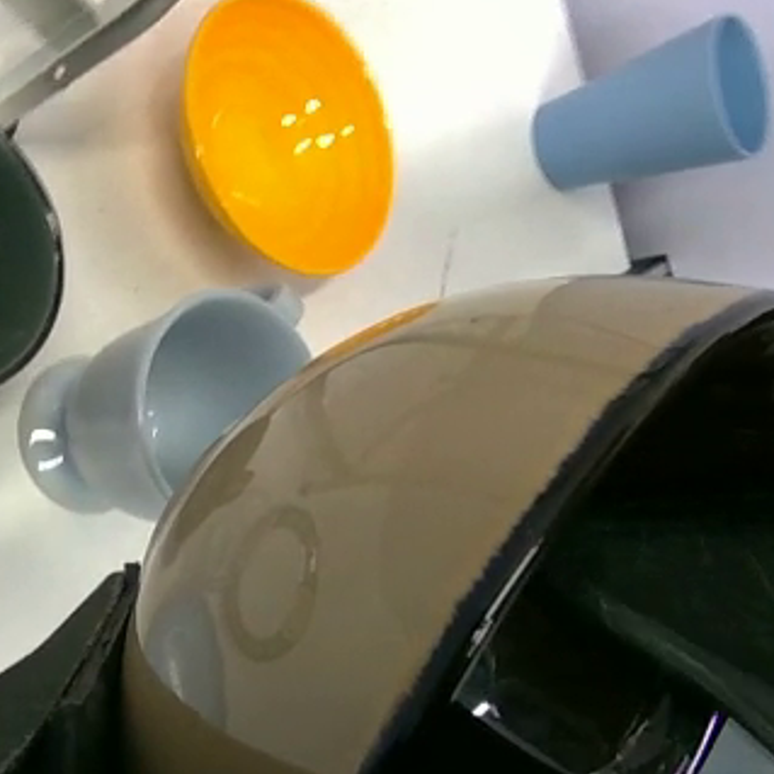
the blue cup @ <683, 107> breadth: 7.4 cm.
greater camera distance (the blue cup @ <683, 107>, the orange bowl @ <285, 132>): The blue cup.
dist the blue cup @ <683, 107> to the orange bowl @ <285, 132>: 26.5 cm.
